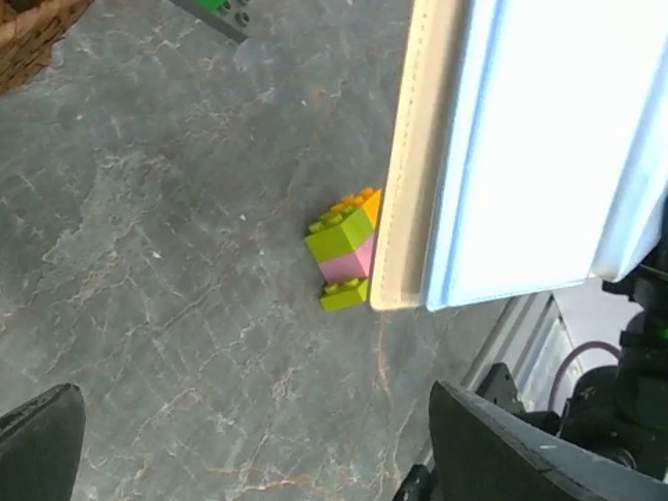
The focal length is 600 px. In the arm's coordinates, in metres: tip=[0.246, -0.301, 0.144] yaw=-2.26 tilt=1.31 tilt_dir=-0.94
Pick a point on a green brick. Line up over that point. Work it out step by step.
Green brick: at (340, 230)
Going straight down, the gripper lands at: (30, 447)
Gap right in the image ≈ 0.169 m
Gap up in the image ≈ 0.144 m
Image right, in the arm's axes = (cos(yaw), sin(yaw)) = (cos(-2.26), sin(-2.26)) = (-0.636, -0.772)
Image up, in the arm's axes = (-sin(yaw), cos(yaw)) = (0.772, -0.636)
Move = gap right × image right + gap up × image up = 0.169 × (-0.636, -0.772) + 0.144 × (0.772, -0.636) = (0.004, -0.222) m
Goal = tip + move = (0.246, -0.301) + (0.004, -0.222) = (0.250, -0.523) m
Length of the move = √(0.004² + (-0.222)²) = 0.222 m
Lined up before moving (within 0.02 m)? 0.222 ≥ 0.02, so no
